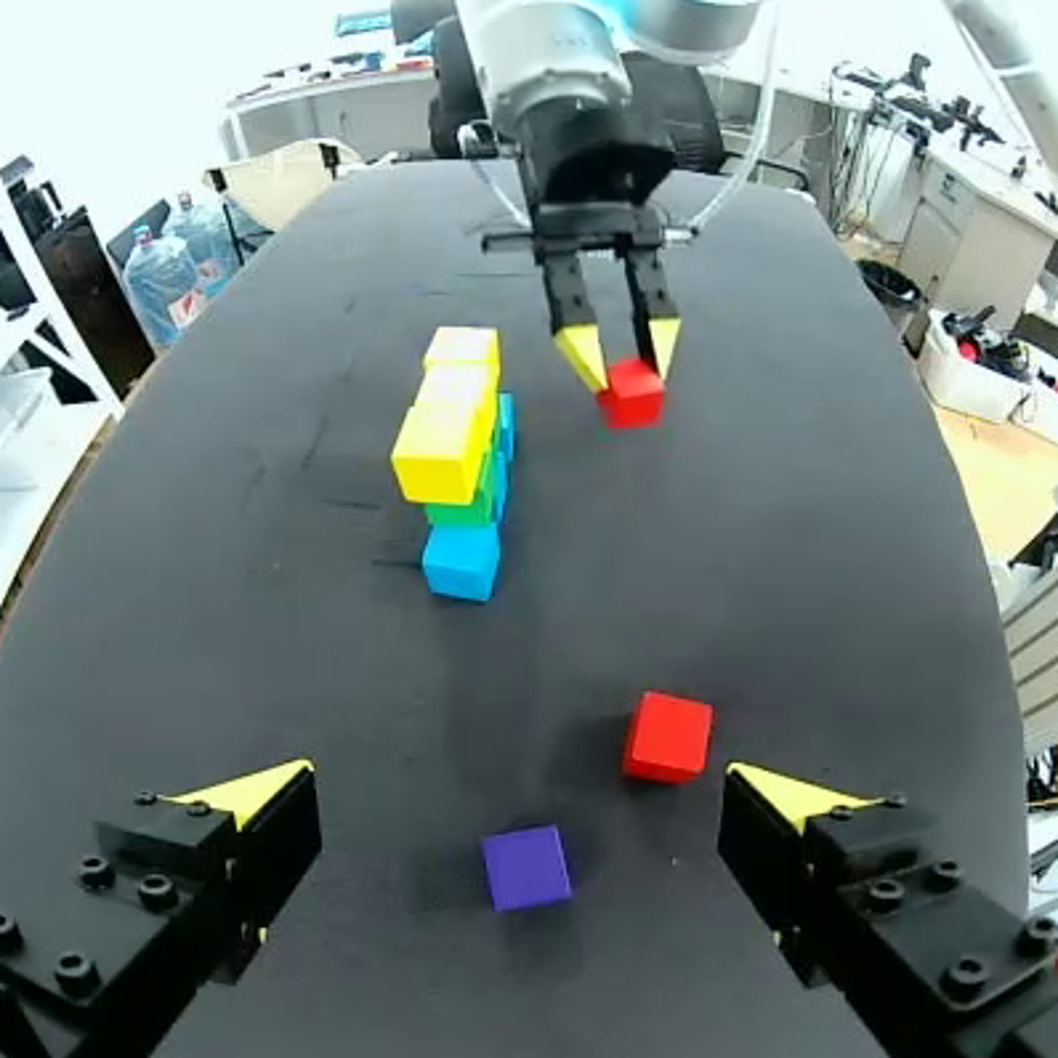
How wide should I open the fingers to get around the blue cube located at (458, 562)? 35 mm
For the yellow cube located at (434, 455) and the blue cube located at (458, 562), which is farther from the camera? the blue cube
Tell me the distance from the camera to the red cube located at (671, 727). 218 mm
